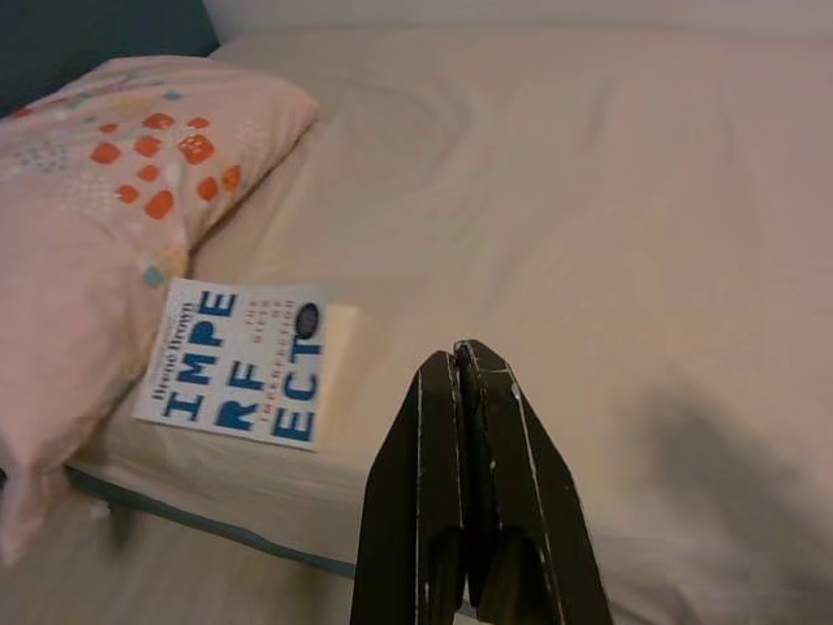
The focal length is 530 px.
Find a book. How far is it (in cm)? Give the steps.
Location: (245, 363)
Endpoints: (223, 434), (249, 287)
Size in pixels = sqrt((249 - 223)^2 + (434 - 287)^2) = 149 px
Physical size: about 14.1 cm
Depth = focal length * physical size / size in pixels = 530 * 14.1 / 149 = 50.2 cm
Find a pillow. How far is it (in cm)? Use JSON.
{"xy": [91, 195], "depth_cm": 53.3}
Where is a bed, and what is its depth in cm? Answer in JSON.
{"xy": [547, 222], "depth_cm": 57.2}
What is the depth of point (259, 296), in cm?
51.1
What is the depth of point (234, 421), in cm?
47.5
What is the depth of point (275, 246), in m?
0.614
